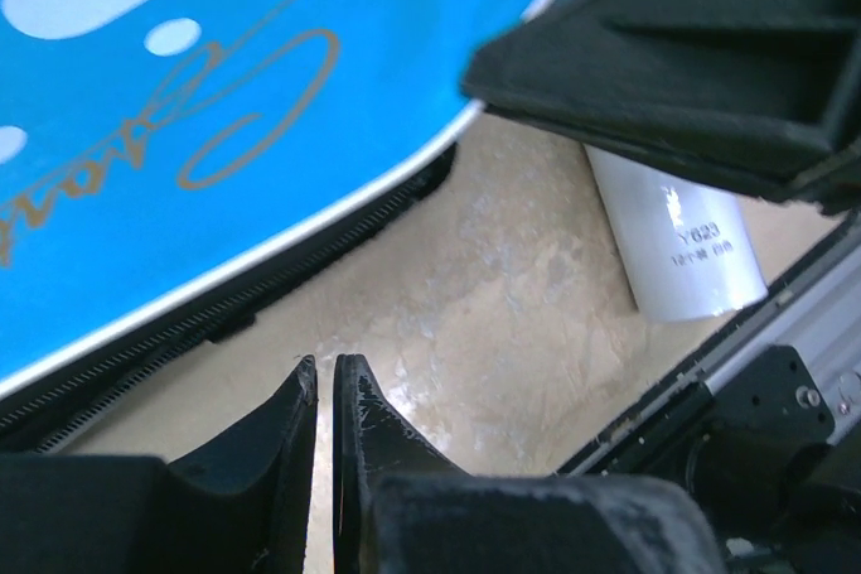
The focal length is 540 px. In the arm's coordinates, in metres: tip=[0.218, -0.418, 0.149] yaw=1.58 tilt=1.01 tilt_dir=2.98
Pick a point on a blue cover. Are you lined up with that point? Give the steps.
Blue cover: pixel (125, 81)
Going straight down, the gripper lands at: (278, 363)
Offset right in the picture ≈ -0.066 m
Offset up in the picture ≈ 0.095 m
Picture right, in the arm's axes = (cos(yaw), sin(yaw)) = (cos(1.58), sin(1.58)) = (-0.009, 1.000)
Picture up, in the arm's axes = (-sin(yaw), cos(yaw)) = (-1.000, -0.009)
Move = offset right × picture right + offset up × picture up = -0.066 × (-0.009, 1.000) + 0.095 × (-1.000, -0.009) = (-0.094, -0.067) m
Goal = tip + move = (0.218, -0.418) + (-0.094, -0.067) = (0.124, -0.485) m
Distance to move = √((-0.094)² + (-0.067)²) = 0.115 m
Lined up (within 0.02 m)? 0.115 ≥ 0.02, so no
